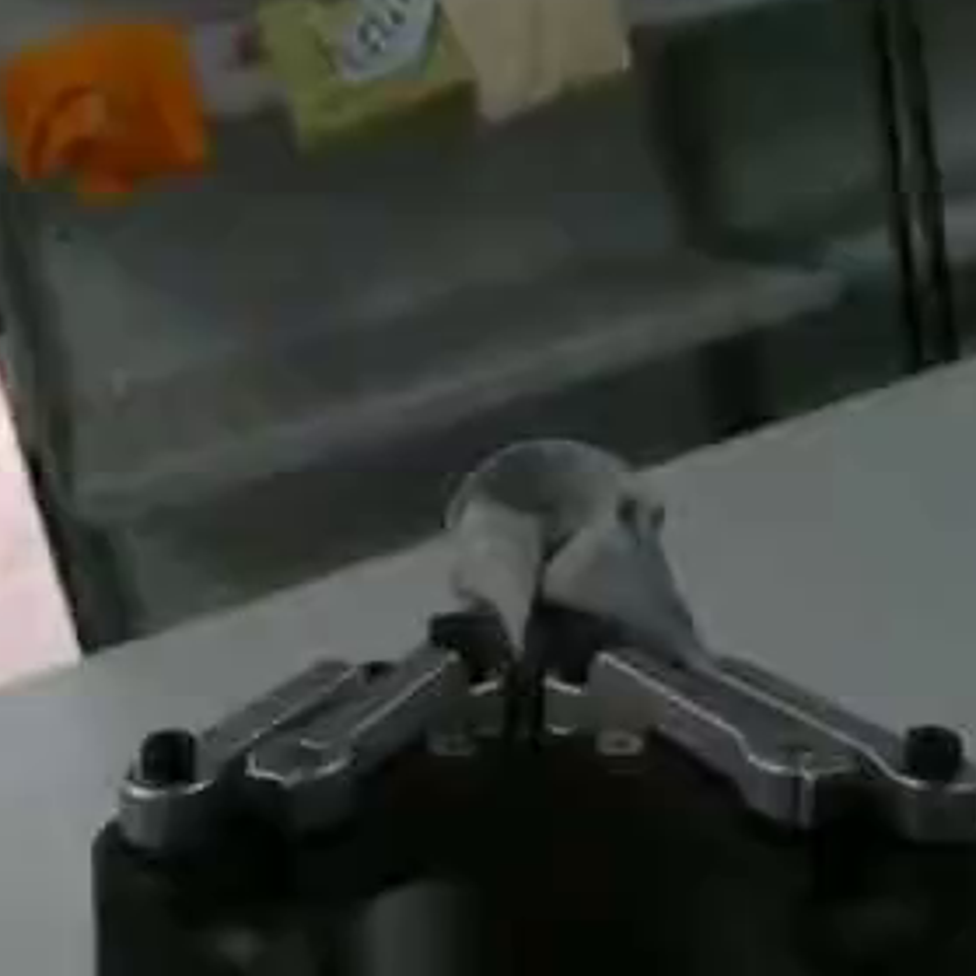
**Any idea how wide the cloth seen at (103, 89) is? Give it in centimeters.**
Approximately 18.1 cm

